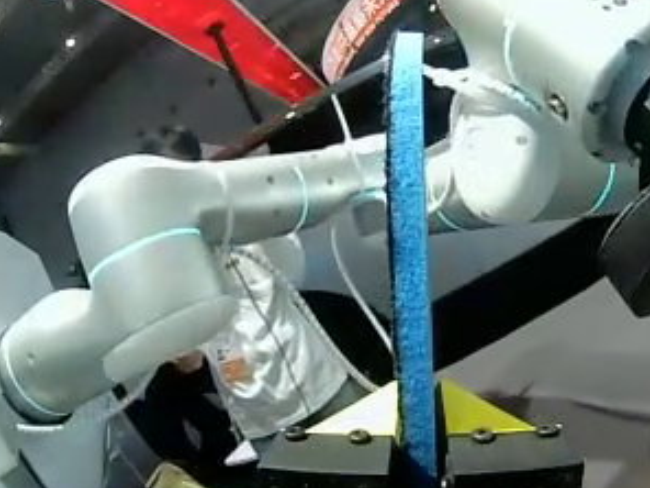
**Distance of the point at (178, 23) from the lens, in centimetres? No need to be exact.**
591 cm

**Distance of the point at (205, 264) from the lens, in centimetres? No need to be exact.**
42 cm

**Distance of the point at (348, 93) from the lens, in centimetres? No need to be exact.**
269 cm

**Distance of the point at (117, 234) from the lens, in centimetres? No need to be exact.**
39 cm

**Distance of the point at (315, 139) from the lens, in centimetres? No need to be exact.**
281 cm

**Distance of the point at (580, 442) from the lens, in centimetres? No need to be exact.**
50 cm

